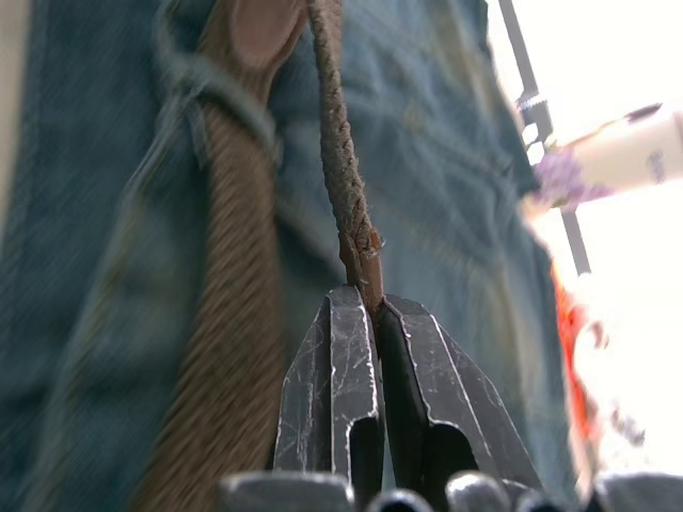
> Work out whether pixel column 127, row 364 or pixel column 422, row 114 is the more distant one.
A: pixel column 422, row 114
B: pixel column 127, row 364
A: pixel column 422, row 114
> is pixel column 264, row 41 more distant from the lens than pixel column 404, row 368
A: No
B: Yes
B: Yes
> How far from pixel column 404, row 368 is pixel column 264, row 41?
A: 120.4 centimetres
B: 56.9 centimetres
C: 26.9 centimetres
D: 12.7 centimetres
D: 12.7 centimetres
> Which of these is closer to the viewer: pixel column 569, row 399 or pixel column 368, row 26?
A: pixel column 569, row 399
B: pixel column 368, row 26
B: pixel column 368, row 26
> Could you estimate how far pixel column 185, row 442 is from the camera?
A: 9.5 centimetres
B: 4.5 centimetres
A: 9.5 centimetres
